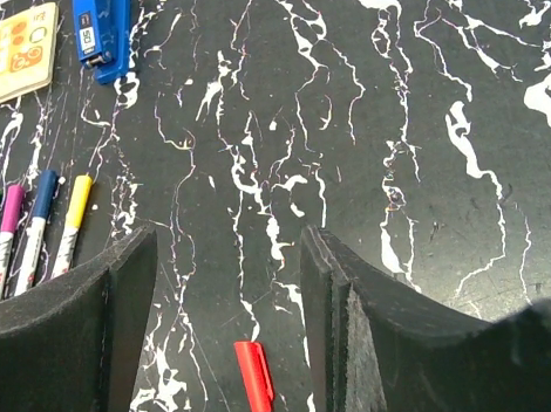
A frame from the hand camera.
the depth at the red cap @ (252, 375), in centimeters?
Around 26.6 centimetres.

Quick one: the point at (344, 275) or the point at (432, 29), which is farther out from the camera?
The point at (432, 29).

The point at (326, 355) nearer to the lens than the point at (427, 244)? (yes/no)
Yes.

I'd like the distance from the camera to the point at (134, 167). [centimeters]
Around 35.8 centimetres.

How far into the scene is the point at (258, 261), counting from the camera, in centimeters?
Around 29.9 centimetres.

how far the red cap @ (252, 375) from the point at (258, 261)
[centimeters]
Around 6.9 centimetres.

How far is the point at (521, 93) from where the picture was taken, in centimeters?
Around 28.0 centimetres.

